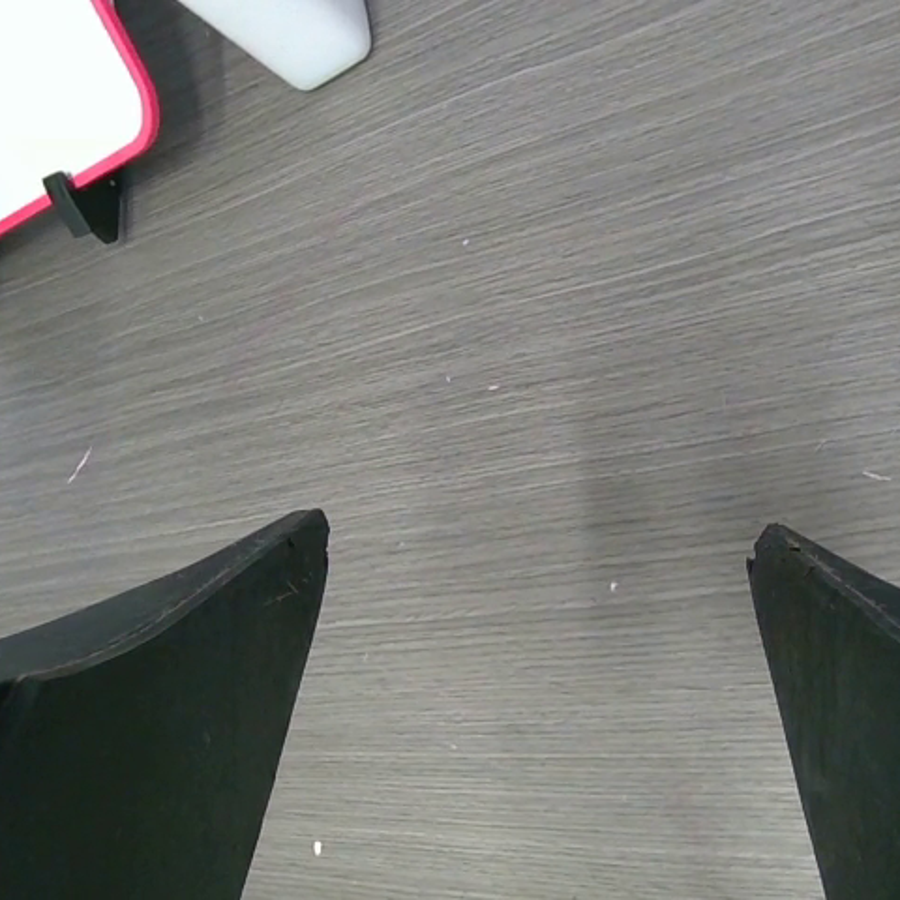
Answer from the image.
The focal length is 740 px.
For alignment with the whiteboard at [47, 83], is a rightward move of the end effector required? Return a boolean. false
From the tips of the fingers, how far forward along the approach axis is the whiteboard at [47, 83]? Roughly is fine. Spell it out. twenty-seven centimetres
